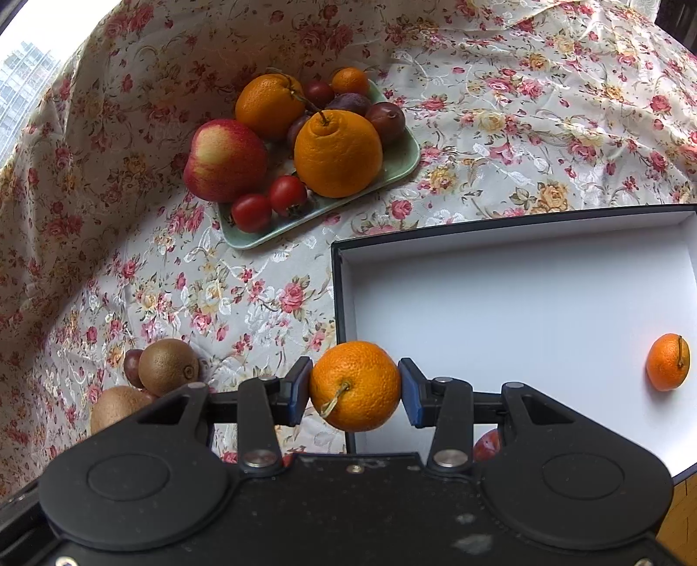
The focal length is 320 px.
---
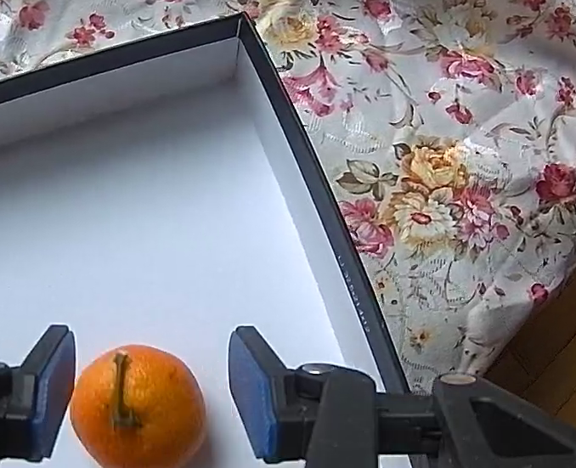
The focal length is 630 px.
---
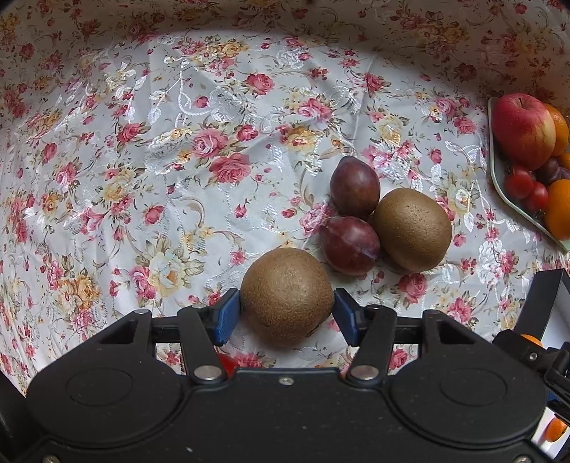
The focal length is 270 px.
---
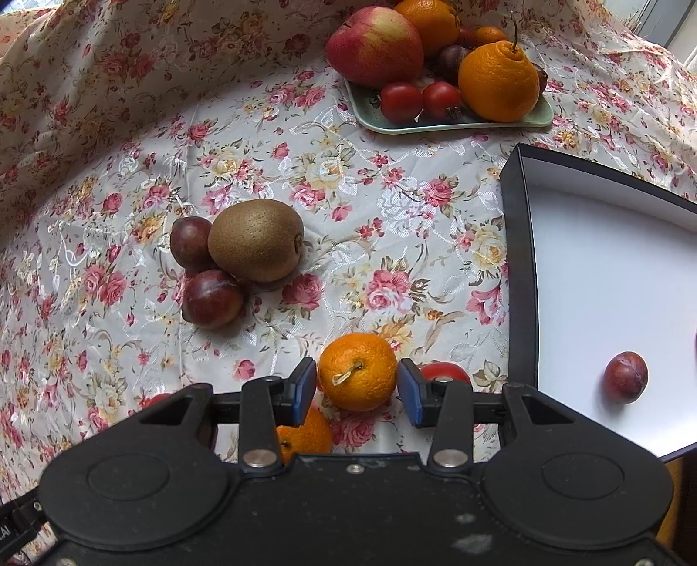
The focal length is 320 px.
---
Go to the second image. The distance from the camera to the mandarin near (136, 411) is 17.5 centimetres.
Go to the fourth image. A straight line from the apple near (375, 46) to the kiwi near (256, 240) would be 16.0 centimetres long.
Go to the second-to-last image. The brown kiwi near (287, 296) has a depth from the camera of 12.3 centimetres.
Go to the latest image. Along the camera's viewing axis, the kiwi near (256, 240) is 16.5 centimetres out.
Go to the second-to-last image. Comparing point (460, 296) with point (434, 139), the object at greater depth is point (434, 139).
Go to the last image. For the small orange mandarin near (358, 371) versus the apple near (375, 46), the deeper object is the apple.
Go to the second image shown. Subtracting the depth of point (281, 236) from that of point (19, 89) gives -3.4 centimetres.
